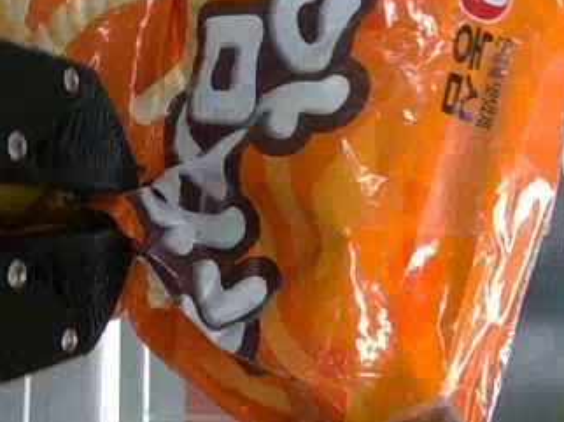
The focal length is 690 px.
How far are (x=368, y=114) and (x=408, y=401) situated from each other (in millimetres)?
62

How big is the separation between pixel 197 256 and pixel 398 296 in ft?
0.15

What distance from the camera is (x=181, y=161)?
16.2 centimetres

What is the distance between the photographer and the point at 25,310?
0.451ft

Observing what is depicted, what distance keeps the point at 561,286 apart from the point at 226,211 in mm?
5294

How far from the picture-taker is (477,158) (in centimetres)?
15.1

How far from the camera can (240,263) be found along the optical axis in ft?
0.51

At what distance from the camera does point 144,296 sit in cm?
16.9

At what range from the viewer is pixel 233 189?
156mm

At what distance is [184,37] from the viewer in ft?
0.54

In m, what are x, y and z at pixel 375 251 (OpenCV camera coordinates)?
(0.020, 0.008, 0.145)

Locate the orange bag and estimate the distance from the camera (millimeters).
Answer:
(377, 139), 146 millimeters

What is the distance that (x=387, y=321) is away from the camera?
14.6cm

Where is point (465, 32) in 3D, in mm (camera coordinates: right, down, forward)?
(41, -40, 150)
